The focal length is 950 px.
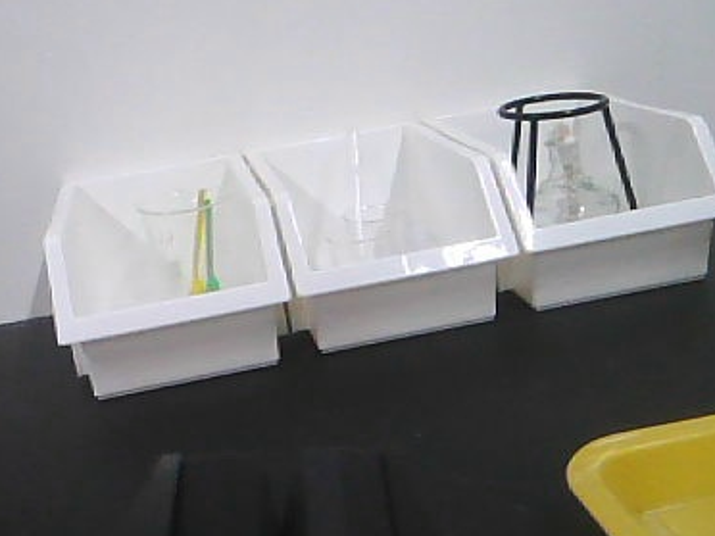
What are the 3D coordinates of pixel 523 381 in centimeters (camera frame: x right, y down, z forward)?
(10.2, 7.0, 59.3)

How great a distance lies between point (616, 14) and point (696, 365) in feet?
1.300

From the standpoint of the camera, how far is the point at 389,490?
0.103 meters

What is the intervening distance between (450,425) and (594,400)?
0.085 m

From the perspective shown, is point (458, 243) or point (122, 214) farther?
point (122, 214)

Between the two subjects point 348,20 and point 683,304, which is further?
point 348,20

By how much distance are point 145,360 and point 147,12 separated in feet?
1.006

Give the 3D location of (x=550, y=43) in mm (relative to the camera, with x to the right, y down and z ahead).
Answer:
(169, -198, 859)

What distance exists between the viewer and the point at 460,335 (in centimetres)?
66.7

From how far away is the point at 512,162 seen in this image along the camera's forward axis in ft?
2.419

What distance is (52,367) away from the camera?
2.288ft

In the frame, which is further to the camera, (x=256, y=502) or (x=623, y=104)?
(x=623, y=104)

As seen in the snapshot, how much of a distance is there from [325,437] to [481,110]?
1.352 feet

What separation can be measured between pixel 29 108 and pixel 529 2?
0.436m

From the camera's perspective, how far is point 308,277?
0.627m

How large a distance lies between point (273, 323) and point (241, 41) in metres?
0.278

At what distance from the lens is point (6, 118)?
0.762m

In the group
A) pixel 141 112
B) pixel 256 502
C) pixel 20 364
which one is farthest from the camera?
pixel 141 112

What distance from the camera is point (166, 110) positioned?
79.2 cm

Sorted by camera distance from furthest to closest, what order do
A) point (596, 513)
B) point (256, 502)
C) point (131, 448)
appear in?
1. point (131, 448)
2. point (596, 513)
3. point (256, 502)

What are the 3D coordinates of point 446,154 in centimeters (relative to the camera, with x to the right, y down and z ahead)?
(6.8, -8.6, 73.0)

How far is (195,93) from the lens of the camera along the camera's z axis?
31.28 inches

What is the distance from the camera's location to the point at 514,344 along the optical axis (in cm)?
64.4
